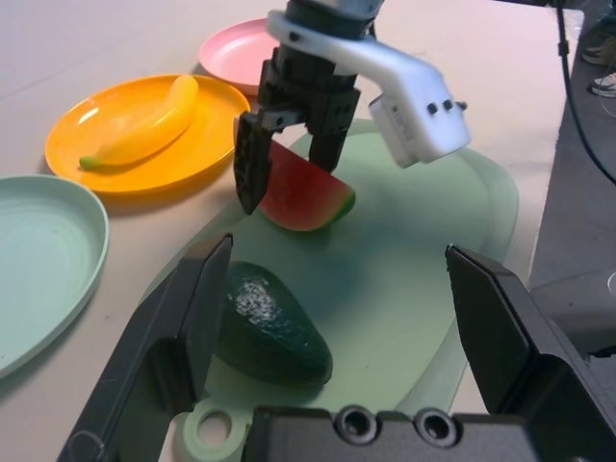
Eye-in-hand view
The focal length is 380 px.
<question>Depth check: which is nearer the camera, the point at (565,219) or the point at (135,346)?</question>
<answer>the point at (135,346)</answer>
<question>Tell me which of the point at (172,259) and the point at (461,66) is more distant from the lens.</question>
<answer>the point at (461,66)</answer>
<question>For this image, determine the depth of the point at (176,380).</question>
<answer>86 mm</answer>
<question>Find the distance between the point at (387,98) and the camera.</question>
<answer>204 mm</answer>
<question>In this picture, how far from the camera is the point at (64,170)?</question>
<answer>359 mm</answer>
<question>how far away is the point at (387,98) from the point at (135,346)</question>
<answer>176 mm</answer>
